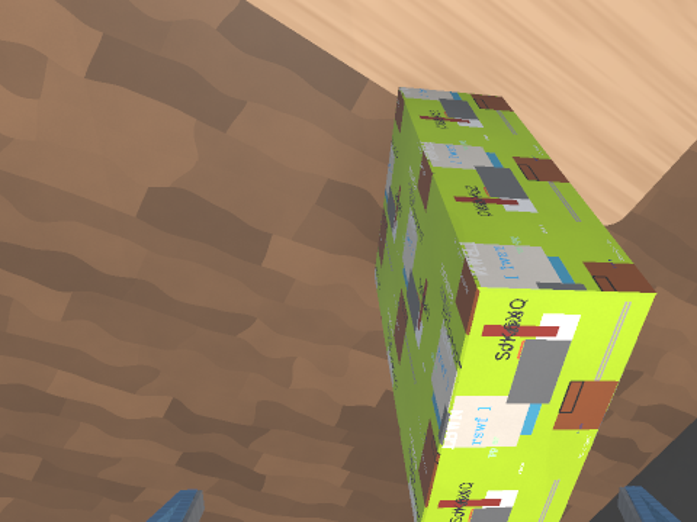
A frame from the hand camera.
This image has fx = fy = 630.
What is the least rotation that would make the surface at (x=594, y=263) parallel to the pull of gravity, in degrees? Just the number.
0
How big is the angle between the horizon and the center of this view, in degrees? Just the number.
57
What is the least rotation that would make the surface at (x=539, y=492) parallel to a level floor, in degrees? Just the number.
0
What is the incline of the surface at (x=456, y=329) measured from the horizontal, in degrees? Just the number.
90
